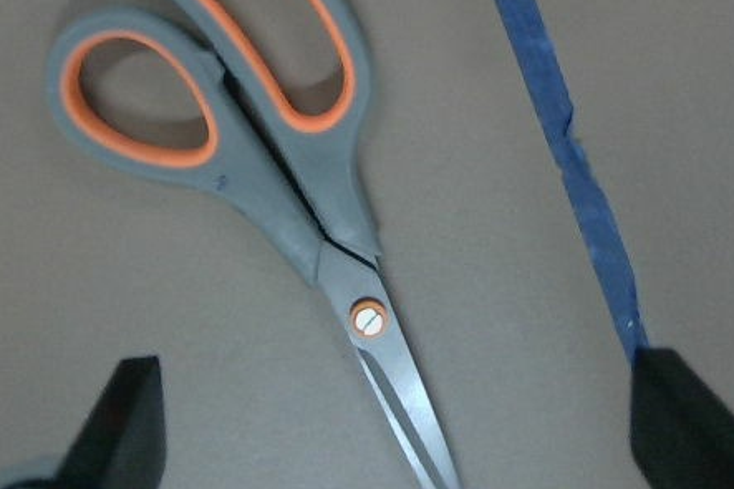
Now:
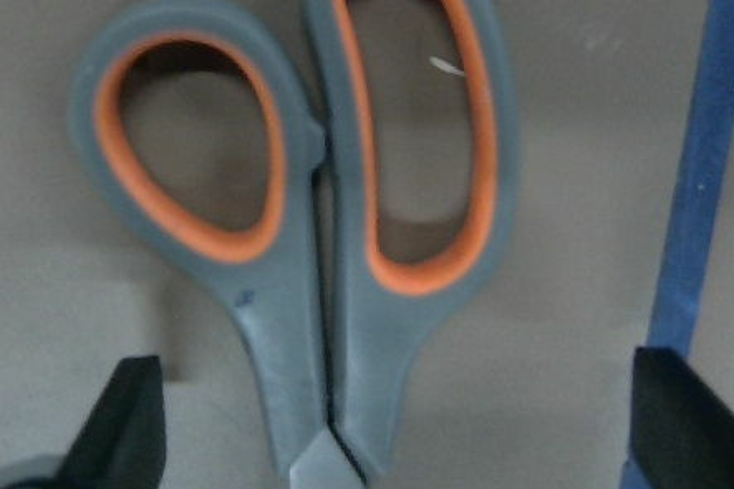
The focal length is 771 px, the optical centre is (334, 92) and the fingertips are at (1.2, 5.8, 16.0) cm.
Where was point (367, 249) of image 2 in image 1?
[282, 115]
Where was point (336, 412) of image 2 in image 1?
[325, 227]
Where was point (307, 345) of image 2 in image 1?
[279, 192]
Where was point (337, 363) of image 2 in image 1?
[306, 195]
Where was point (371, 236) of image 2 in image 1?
[282, 105]
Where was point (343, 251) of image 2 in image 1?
[267, 123]
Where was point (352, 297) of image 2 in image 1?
[288, 150]
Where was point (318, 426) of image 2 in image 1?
[319, 242]
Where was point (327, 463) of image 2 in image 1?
[339, 265]
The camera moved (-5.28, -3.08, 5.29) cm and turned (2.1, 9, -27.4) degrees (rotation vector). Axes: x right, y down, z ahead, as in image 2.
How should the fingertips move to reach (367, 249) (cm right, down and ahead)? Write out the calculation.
Match in image 1: (282, 115)
Lens distortion: small
With the camera's turn undone = (282, 115) rotated by (-2.1, -9, 27.4) degrees = (151, 87)
Parallax in x = 151 - 367 = -216 px
Pixels from centre = 151 - 334 = -183 px
Depth = (focal length * move right - pixels from centre * move ahead) / parallax = (771 * (-5.28) - (-183) * 5.29) / (-216) = (-4070.88 - (-968.07)) / (-216) = -3102.81 / (-216) = 14.4 cm
Right of the camera = (x - centre x) * depth / focal length = (367 - 334) * 14.4 / 771 = 0.6 cm
Down from the camera = (y - centre y) * depth / focal length = (249 - 92) * 14.4 / 771 = 2.9 cm
Offset = (right, down, depth) - fingertips = (0.6, 2.9, 14.4) - (1.2, 5.8, 16.0) = (-0.6, -2.9, -1.6) cm
Between the fingers? no
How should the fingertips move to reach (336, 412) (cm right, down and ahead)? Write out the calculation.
Match in image 1: (325, 227)
Lens distortion: small
With the camera's turn undone = (325, 227) rotated by (-2.1, -9, 27.4) degrees = (137, 210)
Parallax in y = 210 - 412 = -202 px
Pixels from centre = 210 - 92 = 118 px
Depth = (focal length * move down - pixels from centre * move ahead) / parallax = (771 * (-3.08) - 118 * 5.29) / (-202) = (-2374.68 - 624.22) / (-202) = -2998.9 / (-202) = 14.8 cm
Right of the camera = (x - centre x) * depth / focal length = (336 - 334) * 14.8 / 771 = 0.0 cm
Down from the camera = (y - centre y) * depth / focal length = (412 - 92) * 14.8 / 771 = 6.1 cm
Offset = (right, down, depth) - fingertips = (0.0, 6.1, 14.8) - (1.2, 5.8, 16.0) = (-1.2, 0.3, -1.2) cm
Between the fingers? yes
